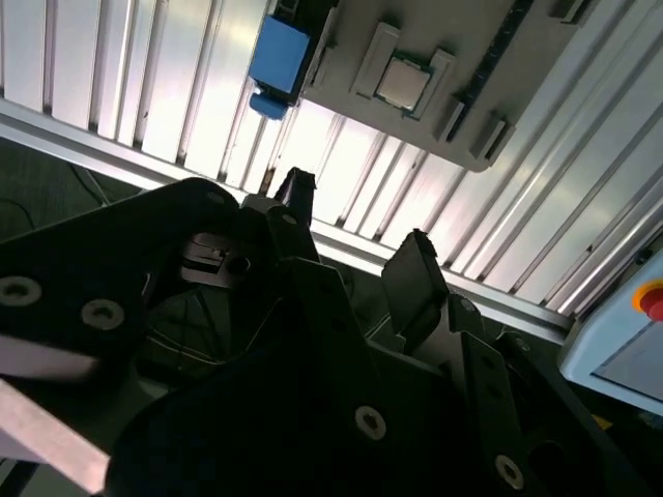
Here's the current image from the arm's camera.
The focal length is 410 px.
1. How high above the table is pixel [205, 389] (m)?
0.315
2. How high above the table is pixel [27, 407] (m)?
0.322
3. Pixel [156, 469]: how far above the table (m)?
0.329
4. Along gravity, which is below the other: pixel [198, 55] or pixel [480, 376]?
pixel [198, 55]
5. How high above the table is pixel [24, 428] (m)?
0.323
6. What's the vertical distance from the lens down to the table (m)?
0.358
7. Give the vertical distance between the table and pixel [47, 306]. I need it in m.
0.312
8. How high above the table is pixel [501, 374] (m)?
0.293
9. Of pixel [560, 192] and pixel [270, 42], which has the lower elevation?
pixel [560, 192]
